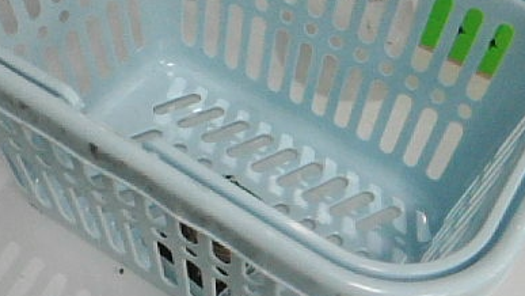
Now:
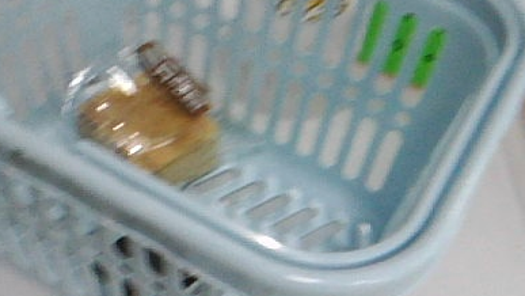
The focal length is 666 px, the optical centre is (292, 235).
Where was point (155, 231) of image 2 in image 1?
[226, 232]
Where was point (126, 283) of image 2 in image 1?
[189, 263]
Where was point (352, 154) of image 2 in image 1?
[414, 139]
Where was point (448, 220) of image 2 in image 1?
[519, 234]
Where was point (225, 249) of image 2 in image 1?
[294, 253]
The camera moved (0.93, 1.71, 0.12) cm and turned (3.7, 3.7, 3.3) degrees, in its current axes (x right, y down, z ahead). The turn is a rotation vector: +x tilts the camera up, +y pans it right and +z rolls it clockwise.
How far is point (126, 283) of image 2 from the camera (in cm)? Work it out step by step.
In image 1: (189, 263)
Lens distortion: small
Corrected for the turn = (189, 263) rotated by (-3.7, -3.7, -3.3) degrees = (147, 314)
Shift in y = 314 - 283 = 31 px
Pixels from centre = 314 - 235 = 79 px
Depth = (focal length * move down - pixels from centre * move ahead) / shift = (666 * 1.71 - 79 * 0.12) / 31 = (1138.86 - 9.48) / 31 = 1129.38 / 31 = 36.4 cm
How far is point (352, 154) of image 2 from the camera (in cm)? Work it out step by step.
In image 1: (414, 139)
Lens distortion: small
Corrected for the turn = (414, 139) rotated by (-3.7, -3.7, -3.3) degrees = (365, 178)
Shift in y = 178 - 154 = 24 px
Pixels from centre = 178 - 235 = -57 px
Depth = (focal length * move down - pixels from centre * move ahead) / shift = (666 * 1.71 - (-57) * 0.12) / 24 = (1138.86 - (-6.84)) / 24 = 1145.7 / 24 = 47.7 cm
